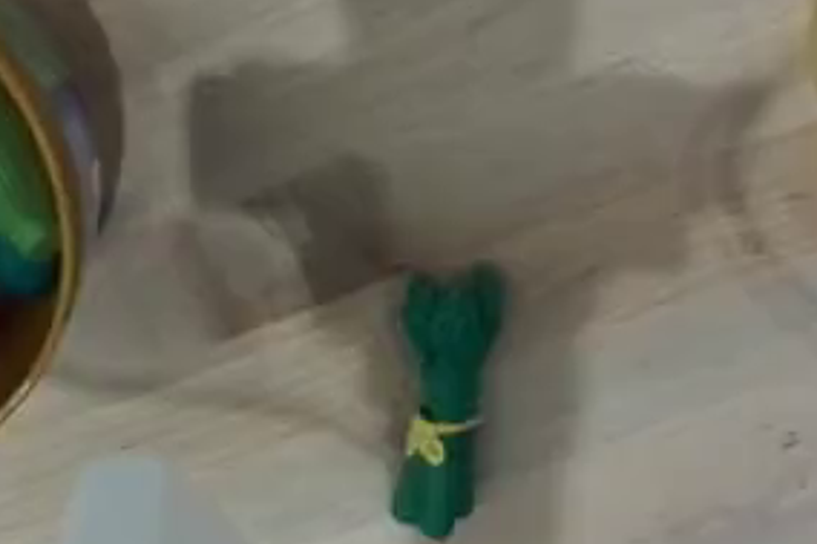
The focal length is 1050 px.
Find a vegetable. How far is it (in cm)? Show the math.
Location: (438, 401)
Endpoints: (417, 530), (459, 272)
Apparent span = √((459 − 417)² + (530 − 272)²) = 261 px
Real span ≈ 9.4 cm
Depth = focal length × real span ÷ apparent span = 1050 × 9.4 ÷ 261 = 37.8 cm
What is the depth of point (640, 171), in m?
0.357
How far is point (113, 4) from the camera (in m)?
0.332
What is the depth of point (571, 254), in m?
0.365
